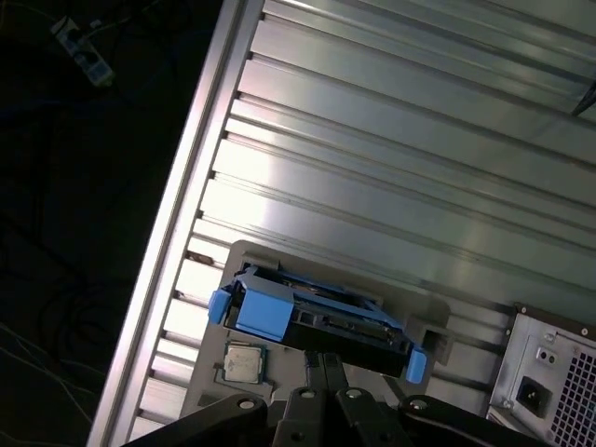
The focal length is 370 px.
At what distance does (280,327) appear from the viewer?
0.193 metres

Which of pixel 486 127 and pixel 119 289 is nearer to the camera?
pixel 486 127

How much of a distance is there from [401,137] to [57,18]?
1267 millimetres

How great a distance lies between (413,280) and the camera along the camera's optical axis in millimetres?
356

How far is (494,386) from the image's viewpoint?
0.349 metres

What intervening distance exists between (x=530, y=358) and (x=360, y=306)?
0.177 metres

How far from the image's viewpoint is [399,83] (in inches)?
13.94

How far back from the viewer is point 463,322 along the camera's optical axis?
1.174 ft

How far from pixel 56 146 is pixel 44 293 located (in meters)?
0.462

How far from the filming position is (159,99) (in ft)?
3.731

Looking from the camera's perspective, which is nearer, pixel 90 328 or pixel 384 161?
pixel 384 161

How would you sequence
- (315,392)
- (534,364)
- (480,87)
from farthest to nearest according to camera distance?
(480,87) > (534,364) > (315,392)

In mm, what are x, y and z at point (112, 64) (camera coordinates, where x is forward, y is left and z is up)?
(1136, 579, 510)

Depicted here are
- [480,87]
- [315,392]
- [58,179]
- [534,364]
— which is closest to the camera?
[315,392]

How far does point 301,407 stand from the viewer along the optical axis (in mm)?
103

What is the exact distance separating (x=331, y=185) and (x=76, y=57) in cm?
114.7

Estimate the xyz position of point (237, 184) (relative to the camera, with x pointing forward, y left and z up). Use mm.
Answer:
(353, 58, 42)

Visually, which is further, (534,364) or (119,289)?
(119,289)

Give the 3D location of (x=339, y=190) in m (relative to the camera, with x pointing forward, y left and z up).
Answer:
(0.353, -0.040, 0.036)

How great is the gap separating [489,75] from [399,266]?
206 millimetres

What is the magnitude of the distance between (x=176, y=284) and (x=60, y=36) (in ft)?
3.821

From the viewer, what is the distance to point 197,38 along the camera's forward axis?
114.1 cm

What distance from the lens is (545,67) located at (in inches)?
14.10
